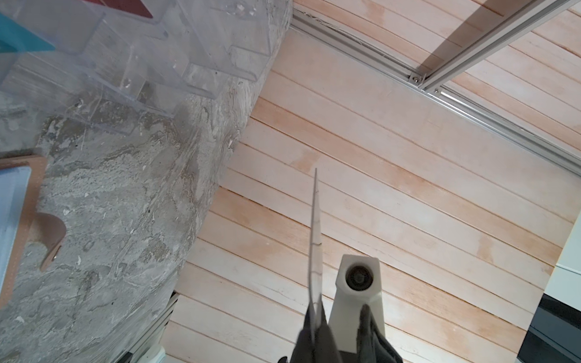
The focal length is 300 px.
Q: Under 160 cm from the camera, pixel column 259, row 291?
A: Yes.
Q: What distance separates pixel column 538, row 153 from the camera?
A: 75.2 cm.
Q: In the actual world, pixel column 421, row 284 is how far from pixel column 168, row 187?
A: 69.4 cm.
